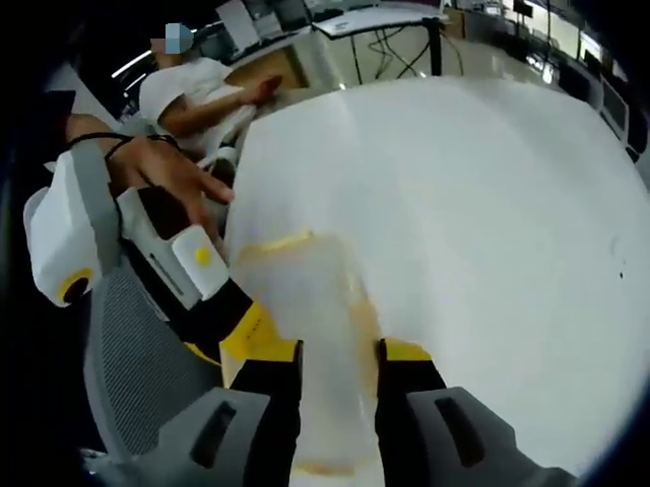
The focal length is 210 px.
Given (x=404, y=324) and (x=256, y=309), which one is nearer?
(x=256, y=309)

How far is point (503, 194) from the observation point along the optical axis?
0.190 m

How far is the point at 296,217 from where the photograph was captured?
254 mm

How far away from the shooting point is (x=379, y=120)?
0.288 m

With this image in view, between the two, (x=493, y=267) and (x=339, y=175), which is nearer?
(x=493, y=267)

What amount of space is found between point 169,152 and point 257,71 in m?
1.521

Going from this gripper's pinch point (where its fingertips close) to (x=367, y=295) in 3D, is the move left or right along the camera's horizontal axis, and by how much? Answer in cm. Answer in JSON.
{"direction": "right", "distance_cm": 2.0}

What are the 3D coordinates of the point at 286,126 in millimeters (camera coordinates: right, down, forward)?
(-87, -226, 349)

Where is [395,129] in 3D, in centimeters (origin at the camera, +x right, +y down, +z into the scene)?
(9.0, -17.2, 27.1)

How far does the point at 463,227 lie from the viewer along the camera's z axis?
0.630ft

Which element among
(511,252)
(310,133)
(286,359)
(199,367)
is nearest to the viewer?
(286,359)

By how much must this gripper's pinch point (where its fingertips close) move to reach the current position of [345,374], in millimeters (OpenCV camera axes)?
(0, 59, 41)

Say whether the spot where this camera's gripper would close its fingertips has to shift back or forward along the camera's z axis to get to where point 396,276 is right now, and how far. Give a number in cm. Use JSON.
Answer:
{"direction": "forward", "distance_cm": 6.7}

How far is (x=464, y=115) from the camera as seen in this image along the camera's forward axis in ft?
0.828

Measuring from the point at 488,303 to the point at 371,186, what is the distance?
180mm

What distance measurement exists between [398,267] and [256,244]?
0.168 meters

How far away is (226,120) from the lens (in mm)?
586

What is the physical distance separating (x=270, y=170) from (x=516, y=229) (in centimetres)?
33.9

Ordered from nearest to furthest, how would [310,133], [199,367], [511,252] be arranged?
[511,252] < [199,367] < [310,133]

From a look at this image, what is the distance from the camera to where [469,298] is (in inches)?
6.52

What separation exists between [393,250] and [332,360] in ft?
0.394

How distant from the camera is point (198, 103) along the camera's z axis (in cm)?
50.7

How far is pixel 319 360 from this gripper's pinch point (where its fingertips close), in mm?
75

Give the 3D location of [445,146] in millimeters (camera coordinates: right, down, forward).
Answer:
(149, -135, 237)

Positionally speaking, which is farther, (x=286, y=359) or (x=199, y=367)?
(x=199, y=367)

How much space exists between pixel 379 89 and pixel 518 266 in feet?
1.256

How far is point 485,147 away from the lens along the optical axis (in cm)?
22.0
